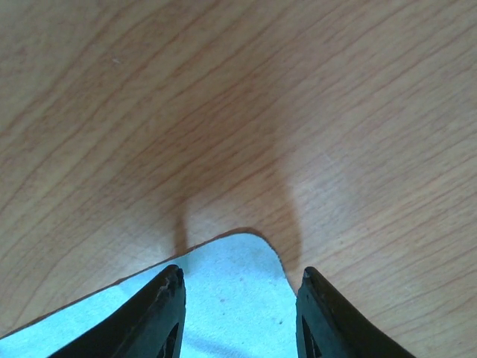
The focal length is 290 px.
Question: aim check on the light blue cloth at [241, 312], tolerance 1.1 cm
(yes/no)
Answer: No

